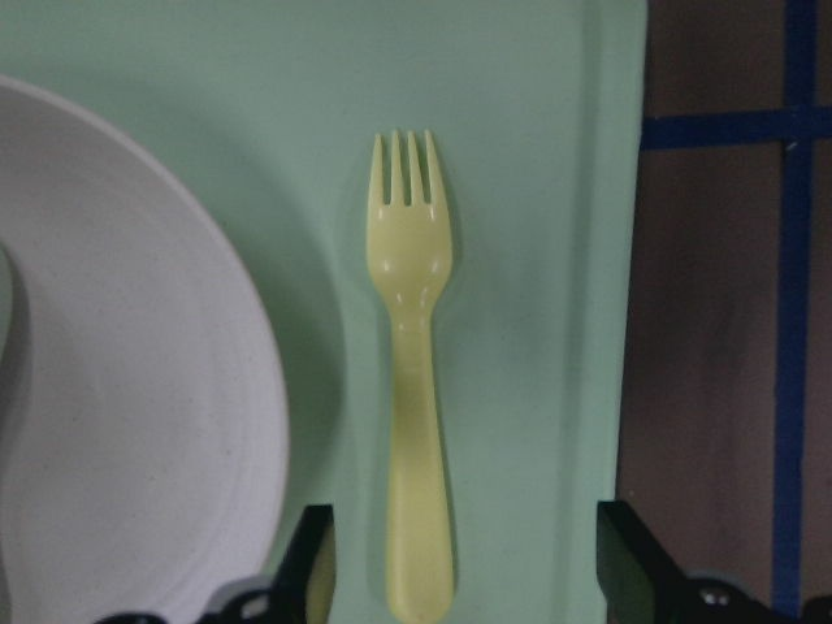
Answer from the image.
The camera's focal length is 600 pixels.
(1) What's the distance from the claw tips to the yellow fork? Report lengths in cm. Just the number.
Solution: 8.9
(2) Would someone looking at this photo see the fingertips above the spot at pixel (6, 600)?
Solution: yes
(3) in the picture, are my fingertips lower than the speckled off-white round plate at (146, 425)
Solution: yes
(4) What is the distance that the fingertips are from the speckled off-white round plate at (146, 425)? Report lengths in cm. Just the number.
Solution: 11.1
